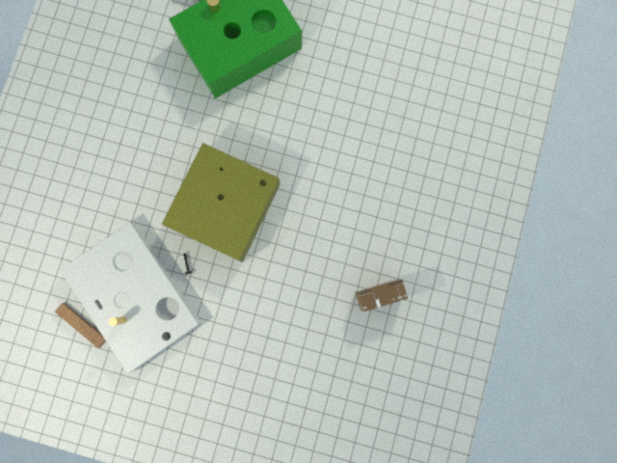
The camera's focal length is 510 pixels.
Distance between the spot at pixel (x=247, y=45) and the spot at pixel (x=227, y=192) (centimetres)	24.4
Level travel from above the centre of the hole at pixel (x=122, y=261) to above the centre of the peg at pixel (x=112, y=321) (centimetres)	9.4
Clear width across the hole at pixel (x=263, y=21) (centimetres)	4.1
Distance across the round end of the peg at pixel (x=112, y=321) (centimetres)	1.2
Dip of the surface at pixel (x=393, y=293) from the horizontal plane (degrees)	0
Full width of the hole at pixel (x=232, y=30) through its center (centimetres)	2.9
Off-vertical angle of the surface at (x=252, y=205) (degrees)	90
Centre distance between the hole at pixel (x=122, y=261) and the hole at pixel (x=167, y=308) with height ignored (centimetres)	10.6
